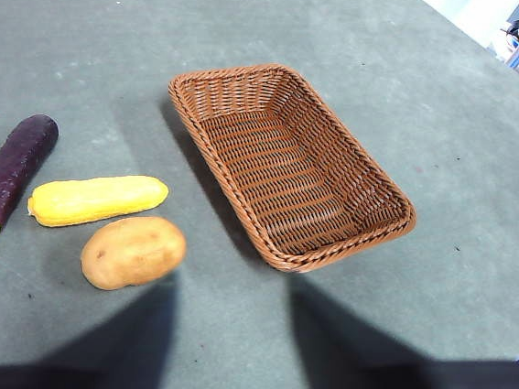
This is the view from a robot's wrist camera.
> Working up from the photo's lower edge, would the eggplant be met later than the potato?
Yes.
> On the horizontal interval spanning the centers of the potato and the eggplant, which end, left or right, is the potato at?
Right.
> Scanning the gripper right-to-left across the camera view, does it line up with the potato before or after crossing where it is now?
After.
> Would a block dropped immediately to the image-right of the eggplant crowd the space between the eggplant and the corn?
Yes.
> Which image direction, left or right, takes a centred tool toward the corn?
Left.
